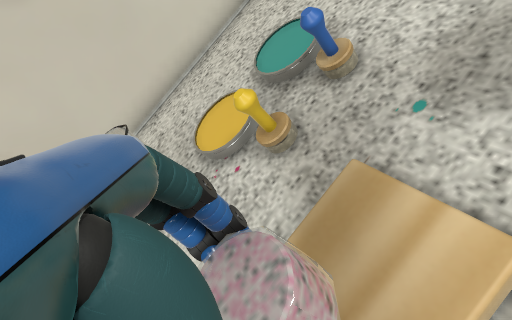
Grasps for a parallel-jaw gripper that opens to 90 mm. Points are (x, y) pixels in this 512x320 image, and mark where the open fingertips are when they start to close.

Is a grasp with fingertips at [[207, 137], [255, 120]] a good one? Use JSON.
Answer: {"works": false, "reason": "finger_hits_object"}

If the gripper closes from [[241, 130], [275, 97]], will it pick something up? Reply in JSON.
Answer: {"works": true}

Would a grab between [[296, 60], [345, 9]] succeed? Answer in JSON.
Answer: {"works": true}

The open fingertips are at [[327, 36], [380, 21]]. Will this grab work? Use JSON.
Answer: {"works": false, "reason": "finger_hits_object"}

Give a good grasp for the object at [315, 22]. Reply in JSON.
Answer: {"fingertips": [[302, 50], [343, 21]]}

